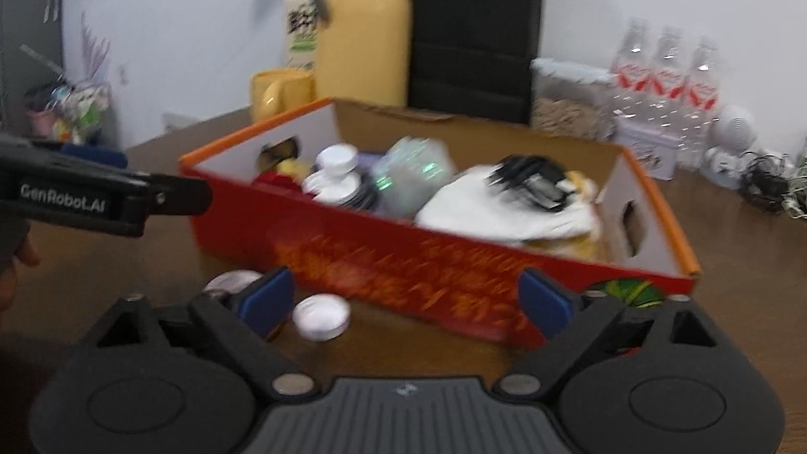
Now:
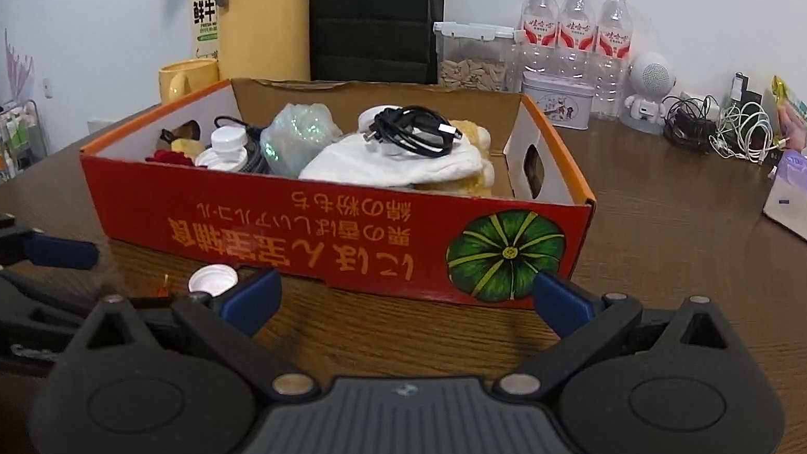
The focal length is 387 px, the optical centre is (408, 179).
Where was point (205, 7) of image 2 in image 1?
[302, 17]
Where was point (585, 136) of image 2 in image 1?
[667, 186]
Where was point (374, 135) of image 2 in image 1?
[495, 184]
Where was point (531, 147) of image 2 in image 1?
[630, 203]
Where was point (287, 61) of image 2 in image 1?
[386, 83]
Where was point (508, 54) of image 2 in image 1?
[602, 98]
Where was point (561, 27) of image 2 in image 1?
[653, 74]
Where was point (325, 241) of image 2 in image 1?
[445, 288]
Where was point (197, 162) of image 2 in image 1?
[305, 187]
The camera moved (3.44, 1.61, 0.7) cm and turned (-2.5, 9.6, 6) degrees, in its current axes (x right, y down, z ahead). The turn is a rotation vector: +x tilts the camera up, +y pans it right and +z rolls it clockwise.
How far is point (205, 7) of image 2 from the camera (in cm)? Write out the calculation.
Same point in image 1: (302, 17)
Lens distortion: too large to triangulate
Depth ≈ 53.9 cm
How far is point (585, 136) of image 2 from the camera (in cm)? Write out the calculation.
Same point in image 1: (667, 186)
Lens distortion: too large to triangulate
Depth ≈ 49.1 cm
